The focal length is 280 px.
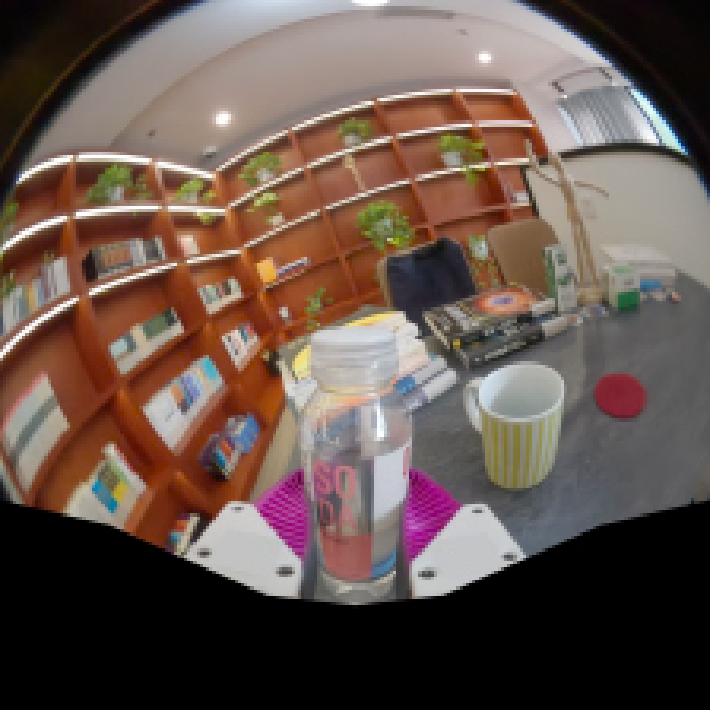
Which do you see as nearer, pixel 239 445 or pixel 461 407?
pixel 461 407

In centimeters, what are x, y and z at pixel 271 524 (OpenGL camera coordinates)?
(-3.1, -6.2, -8.2)

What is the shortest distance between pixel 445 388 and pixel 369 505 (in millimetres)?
315

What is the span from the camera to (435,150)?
72.22 inches

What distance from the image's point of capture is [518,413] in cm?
23.6

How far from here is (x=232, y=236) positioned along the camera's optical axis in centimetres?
210.4

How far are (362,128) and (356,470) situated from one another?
2484 mm

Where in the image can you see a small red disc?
(619, 397)

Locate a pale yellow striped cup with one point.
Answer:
(518, 419)

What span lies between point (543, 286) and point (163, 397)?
6.142 feet

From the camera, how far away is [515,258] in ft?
3.082

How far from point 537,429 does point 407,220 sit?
2.298 metres

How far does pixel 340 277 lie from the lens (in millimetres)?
2393

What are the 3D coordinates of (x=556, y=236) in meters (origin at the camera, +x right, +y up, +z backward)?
(0.911, 0.536, -0.924)

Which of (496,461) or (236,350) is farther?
(236,350)

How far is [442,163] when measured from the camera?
1.881 metres

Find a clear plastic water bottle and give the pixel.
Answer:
(356,445)

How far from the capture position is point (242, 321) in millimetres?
2364

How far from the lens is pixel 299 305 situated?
2.522 metres

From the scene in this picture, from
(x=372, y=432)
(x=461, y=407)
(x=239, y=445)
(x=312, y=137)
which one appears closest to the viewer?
(x=372, y=432)

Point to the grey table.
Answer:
[603,477]
